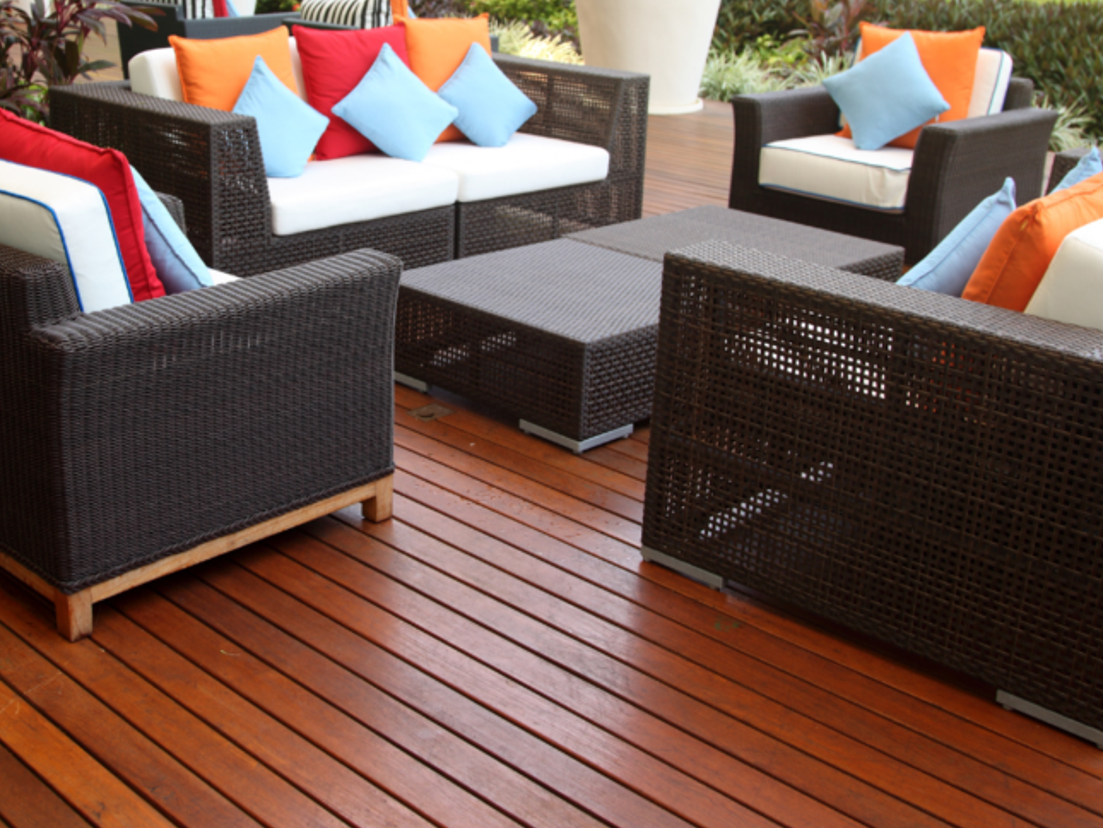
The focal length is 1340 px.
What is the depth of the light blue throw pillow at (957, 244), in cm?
252.5
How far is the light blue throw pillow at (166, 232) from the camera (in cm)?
266.0
